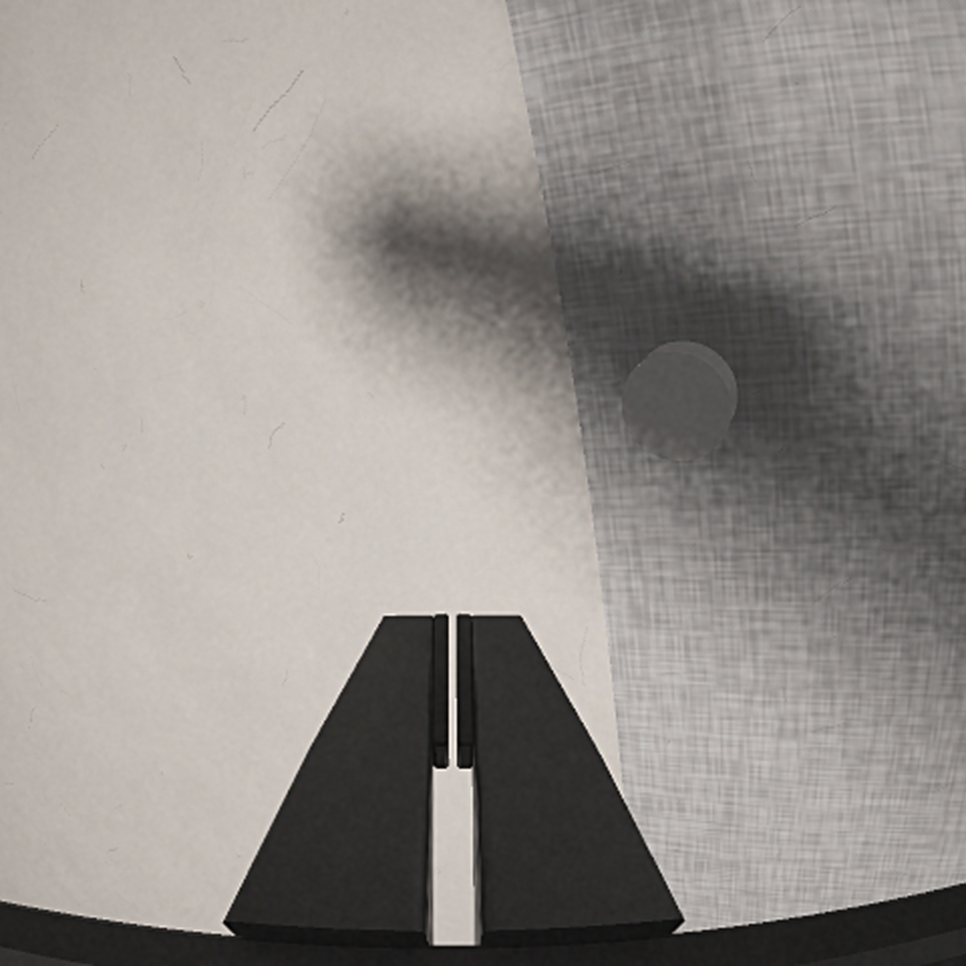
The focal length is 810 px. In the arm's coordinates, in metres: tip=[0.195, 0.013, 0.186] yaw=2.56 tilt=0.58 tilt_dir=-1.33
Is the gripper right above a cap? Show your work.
Cap: at (679, 401)
Going straight down, the gripper lands at: (637, 407)
Error right in the picture ≈ 0.011 m
Error up in the picture ≈ 0.004 m
Picture right, in the arm's axes = (cos(yaw), sin(yaw)) = (cos(2.56), sin(2.56)) = (-0.836, 0.549)
Picture up, in the arm's axes = (-sin(yaw), cos(yaw)) = (-0.549, -0.836)
Move = error right × picture right + error up × picture up = 0.011 × (-0.836, 0.549) + 0.004 × (-0.549, -0.836) = (-0.011, 0.003) m
Target = tip + move = (0.195, 0.013) + (-0.011, 0.003) = (0.184, 0.016) m
Distance to move = √((-0.011)² + 0.003²) = 0.011 m
Lined up (within 0.02 m)? 0.011 < 0.02, so yes
